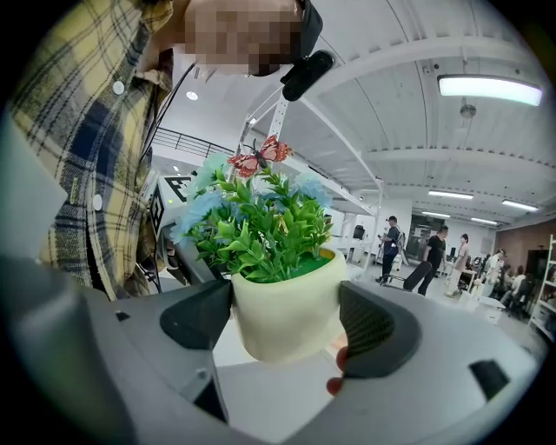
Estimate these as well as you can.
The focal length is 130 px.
distance from camera to the surface at column 221, row 289? The surface at column 221, row 289 sits about 8.1cm away.
Is the surface at column 220, row 290 at less than 3cm from the camera? no
